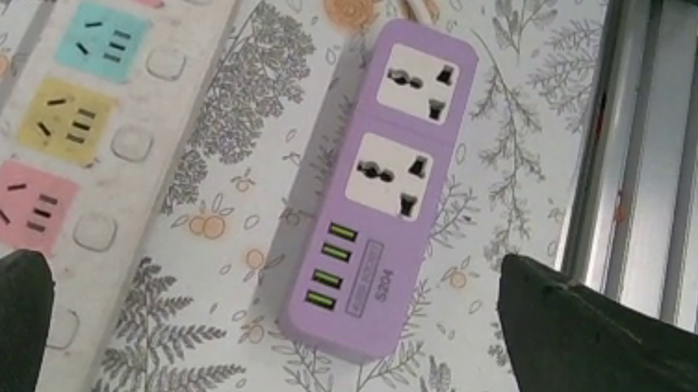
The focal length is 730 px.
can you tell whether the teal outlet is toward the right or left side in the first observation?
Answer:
left
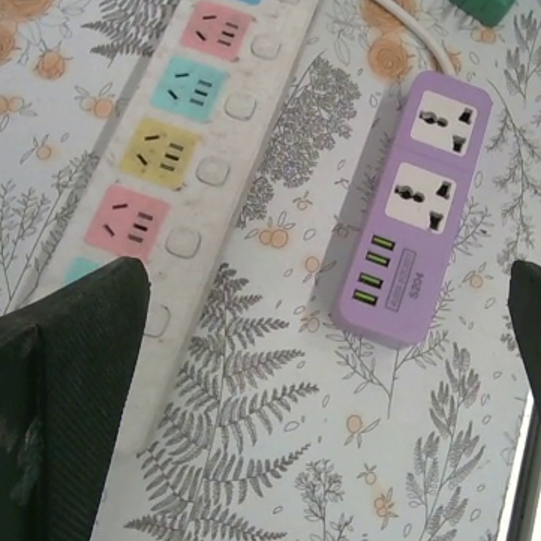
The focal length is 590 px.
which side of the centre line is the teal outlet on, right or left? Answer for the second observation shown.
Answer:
left
